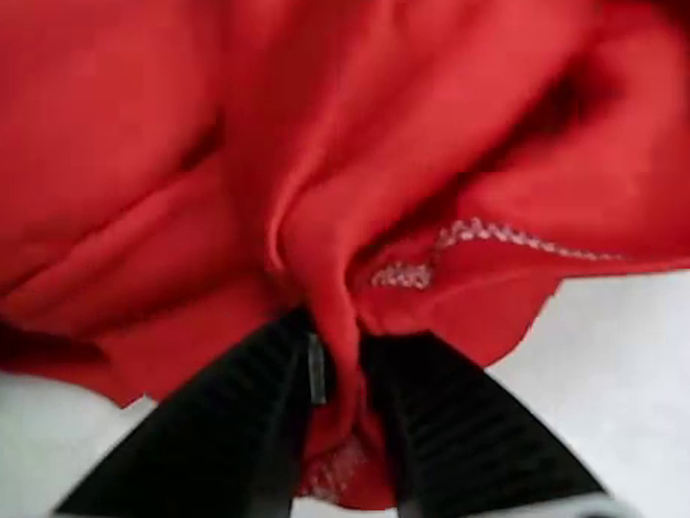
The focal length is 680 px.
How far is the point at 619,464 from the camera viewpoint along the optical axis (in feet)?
0.659

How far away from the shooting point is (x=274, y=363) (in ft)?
0.367

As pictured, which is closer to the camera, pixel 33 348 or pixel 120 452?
pixel 120 452

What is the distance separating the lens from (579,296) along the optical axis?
0.190 metres

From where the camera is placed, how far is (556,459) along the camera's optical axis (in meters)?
0.089

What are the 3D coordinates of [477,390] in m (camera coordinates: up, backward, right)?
(-0.020, -0.105, 0.020)

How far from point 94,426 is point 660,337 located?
0.171 meters

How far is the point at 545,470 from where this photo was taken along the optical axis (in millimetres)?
87

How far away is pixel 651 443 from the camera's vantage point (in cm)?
19.8

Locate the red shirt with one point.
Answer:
[400, 115]

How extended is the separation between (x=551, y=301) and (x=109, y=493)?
0.138 metres

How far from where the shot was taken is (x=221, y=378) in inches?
4.26

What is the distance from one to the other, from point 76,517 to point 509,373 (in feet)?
0.464

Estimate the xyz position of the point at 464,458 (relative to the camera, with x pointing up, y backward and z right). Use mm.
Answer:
(-26, -91, 16)

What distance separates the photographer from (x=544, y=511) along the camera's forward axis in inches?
3.09

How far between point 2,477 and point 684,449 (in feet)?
0.688

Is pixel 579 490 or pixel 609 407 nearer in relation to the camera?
pixel 579 490

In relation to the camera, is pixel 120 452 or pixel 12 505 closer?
pixel 120 452
